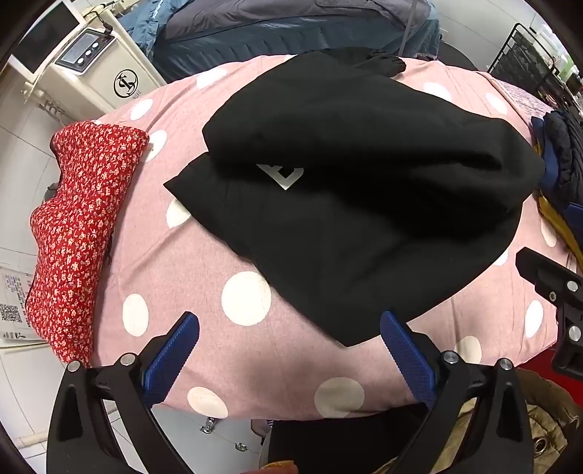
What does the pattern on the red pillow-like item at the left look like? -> Small white floral specks
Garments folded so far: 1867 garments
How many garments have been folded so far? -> 1867 garments
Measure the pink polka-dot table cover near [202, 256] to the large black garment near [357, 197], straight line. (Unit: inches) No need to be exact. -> 9
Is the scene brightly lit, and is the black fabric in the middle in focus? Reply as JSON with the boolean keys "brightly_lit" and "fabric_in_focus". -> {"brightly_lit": true, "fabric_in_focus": true}
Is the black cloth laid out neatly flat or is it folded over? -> The black cloth is loosely folded over on itself.
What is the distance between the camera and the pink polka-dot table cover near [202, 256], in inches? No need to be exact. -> 12
